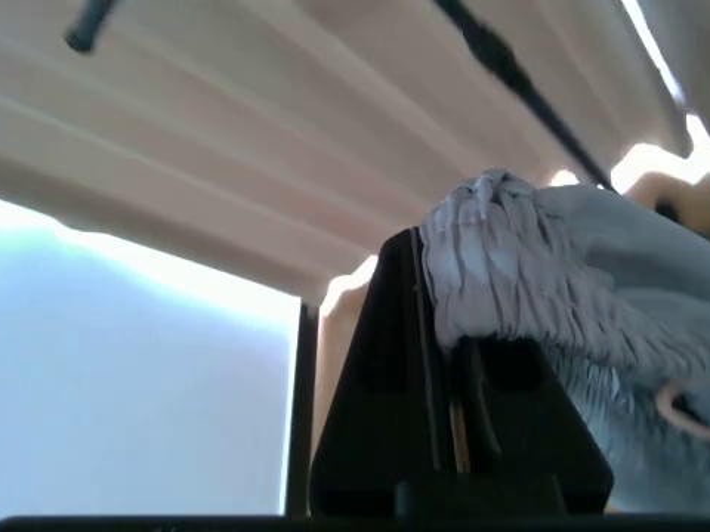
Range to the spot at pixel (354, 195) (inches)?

around 49 inches

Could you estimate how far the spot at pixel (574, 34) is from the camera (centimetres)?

around 78 centimetres

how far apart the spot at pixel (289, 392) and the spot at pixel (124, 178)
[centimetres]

around 88 centimetres

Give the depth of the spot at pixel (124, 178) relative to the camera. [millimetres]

around 1193 millimetres

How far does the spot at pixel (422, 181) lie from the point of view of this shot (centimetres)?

around 118 centimetres

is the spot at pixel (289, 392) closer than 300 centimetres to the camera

yes

